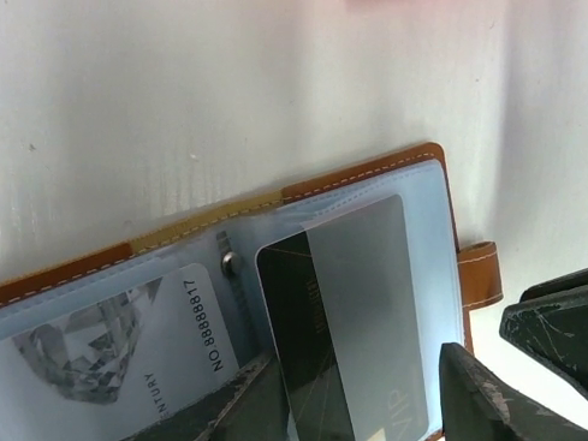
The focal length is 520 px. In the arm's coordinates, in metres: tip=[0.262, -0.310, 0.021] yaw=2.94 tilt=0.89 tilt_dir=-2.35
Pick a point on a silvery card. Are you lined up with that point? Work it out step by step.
Silvery card: pixel (356, 326)
Spot straight below the gripper: (362, 354)
Gap right in the image ≈ -0.003 m
Gap up in the image ≈ 0.010 m
Image right, in the arm's axes = (cos(yaw), sin(yaw)) = (cos(2.94), sin(2.94)) = (-0.980, 0.200)
Image up, in the arm's axes = (-sin(yaw), cos(yaw)) = (-0.200, -0.980)
Move = gap right * image right + gap up * image up = -0.003 * (-0.980, 0.200) + 0.010 * (-0.200, -0.980) = (0.001, -0.010) m
Target = tip + move = (0.262, -0.310) + (0.001, -0.010) = (0.263, -0.320) m
Distance to move = sqrt(0.001^2 + (-0.010)^2) = 0.010 m
Lined up (within 0.02 m)? 0.010 < 0.02, so yes
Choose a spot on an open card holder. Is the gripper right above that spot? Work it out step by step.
Open card holder: pixel (356, 172)
Spot straight below the gripper: (362, 354)
Gap right in the image ≈ 0.008 m
Gap up in the image ≈ 0.052 m
Image right, in the arm's axes = (cos(yaw), sin(yaw)) = (cos(2.94), sin(2.94)) = (-0.980, 0.200)
Image up, in the arm's axes = (-sin(yaw), cos(yaw)) = (-0.200, -0.980)
Move = gap right * image right + gap up * image up = 0.008 * (-0.980, 0.200) + 0.052 * (-0.200, -0.980) = (-0.018, -0.049) m
Target = tip + move = (0.262, -0.310) + (-0.018, -0.049) = (0.244, -0.359) m
Distance to move = sqrt((-0.018)^2 + (-0.049)^2) = 0.052 m
Lined up (within 0.02 m)? 0.052 >= 0.02, so no
